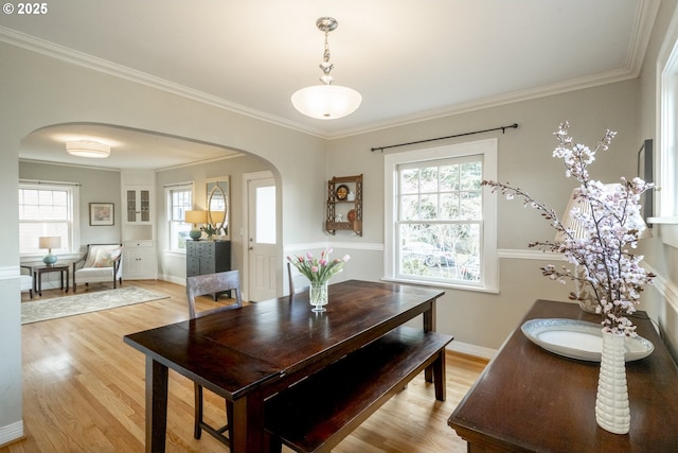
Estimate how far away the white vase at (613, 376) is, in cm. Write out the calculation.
Edges: (613, 333), (613, 433)
True span ≈ 23.9 cm
Span in the image = 433 - 333 = 100 px
Focal length ≈ 330 px
Distance from the camera = focal length * true span / span in the image = 330 * 23.9 / 100 = 78.9 cm
